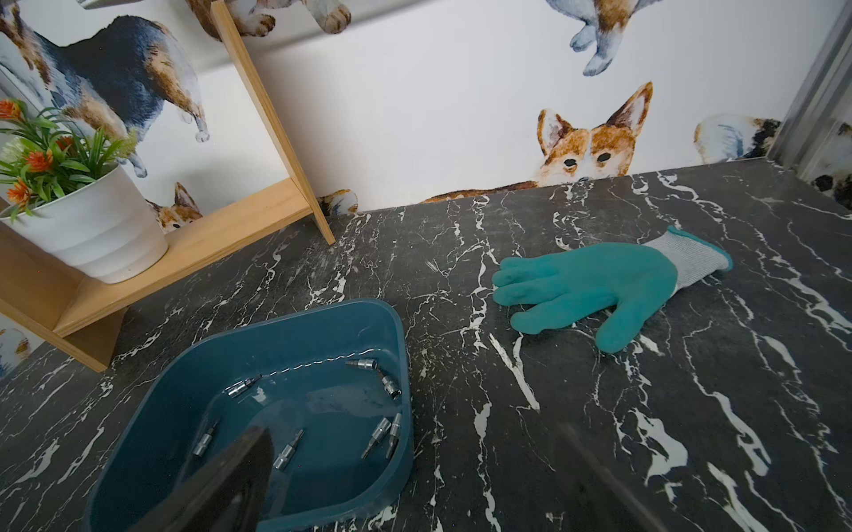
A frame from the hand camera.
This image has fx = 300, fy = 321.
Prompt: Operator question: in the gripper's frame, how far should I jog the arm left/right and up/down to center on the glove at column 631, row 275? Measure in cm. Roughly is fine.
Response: Right: 22 cm and down: 5 cm

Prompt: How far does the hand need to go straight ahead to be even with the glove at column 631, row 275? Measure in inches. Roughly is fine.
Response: 8 in

